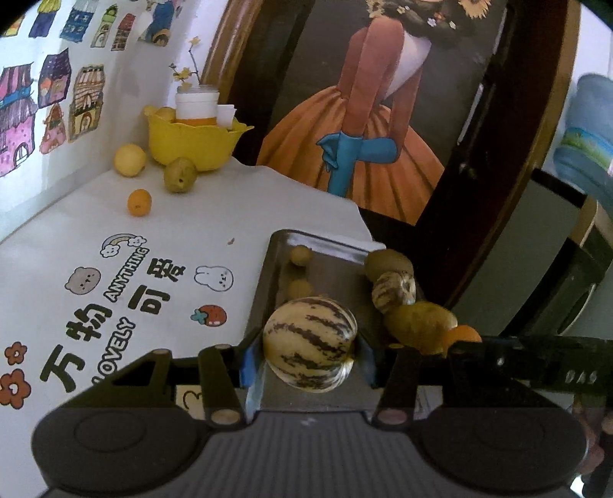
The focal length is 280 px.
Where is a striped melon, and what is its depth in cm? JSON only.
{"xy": [307, 339], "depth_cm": 12.7}
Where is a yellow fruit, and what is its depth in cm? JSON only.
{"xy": [130, 158], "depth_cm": 36.6}
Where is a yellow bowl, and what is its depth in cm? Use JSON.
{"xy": [209, 146], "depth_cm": 43.6}
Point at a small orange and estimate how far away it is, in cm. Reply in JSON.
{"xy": [139, 201], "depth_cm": 29.8}
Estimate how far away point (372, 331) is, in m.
0.28
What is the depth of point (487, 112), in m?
0.74
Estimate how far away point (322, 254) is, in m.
0.38
